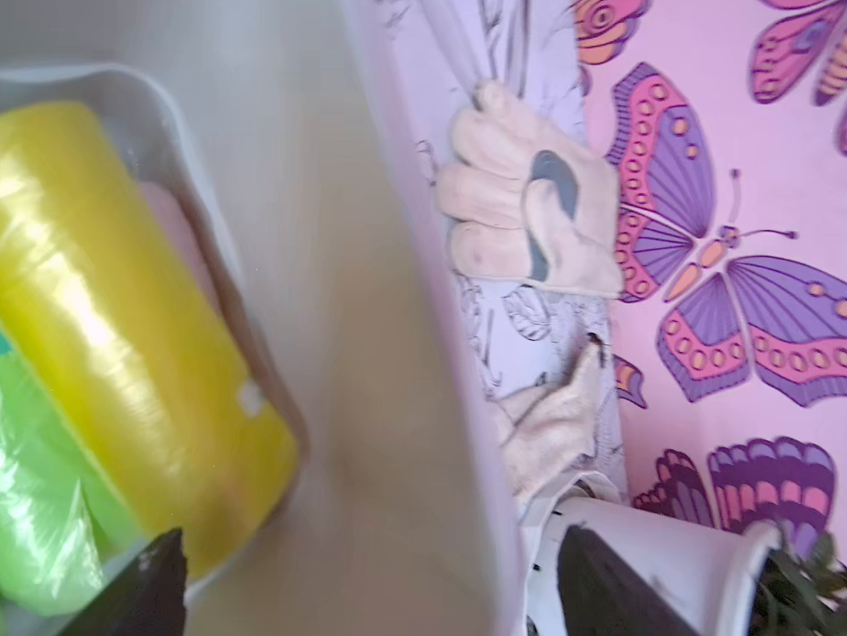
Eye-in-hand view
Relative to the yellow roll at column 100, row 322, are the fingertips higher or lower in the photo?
Lower.

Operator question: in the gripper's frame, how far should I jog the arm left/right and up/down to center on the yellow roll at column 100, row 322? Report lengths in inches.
3.0 in left, 1.1 in up.

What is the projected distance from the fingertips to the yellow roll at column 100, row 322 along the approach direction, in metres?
About 0.045 m.

